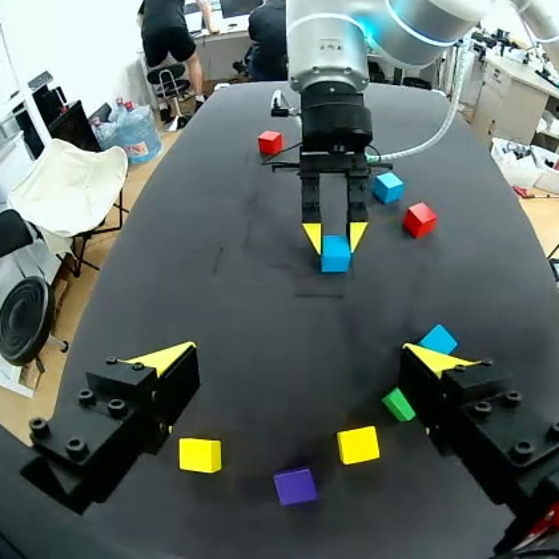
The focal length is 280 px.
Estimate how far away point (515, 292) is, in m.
0.290
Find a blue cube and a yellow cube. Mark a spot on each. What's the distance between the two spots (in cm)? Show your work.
Blue cube: at (336, 246), depth ≈ 31.2 cm
Yellow cube: at (357, 445), depth ≈ 18.4 cm
Gap across the image ≈ 16.3 cm
Depth gap = 31.2 - 18.4 = 12.8 cm
Distance = √(gap across the image² + depth gap²) = √(16.3² + 12.8²) = 20.7 cm
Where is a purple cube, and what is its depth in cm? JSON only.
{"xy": [294, 485], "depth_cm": 16.4}
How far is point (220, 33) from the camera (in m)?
1.843
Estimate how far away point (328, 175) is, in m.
0.437
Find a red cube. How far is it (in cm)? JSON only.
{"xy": [419, 220], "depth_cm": 33.2}
